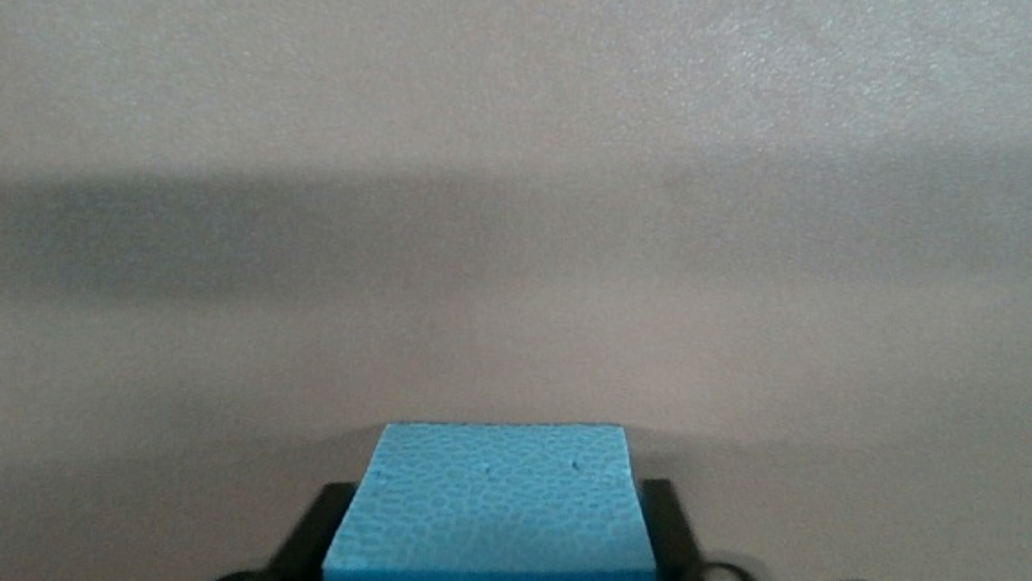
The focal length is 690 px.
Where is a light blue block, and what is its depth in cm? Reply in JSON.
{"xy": [492, 555], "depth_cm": 12.1}
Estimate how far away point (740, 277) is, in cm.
16.7
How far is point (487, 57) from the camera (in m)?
0.16
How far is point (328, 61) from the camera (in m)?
0.16
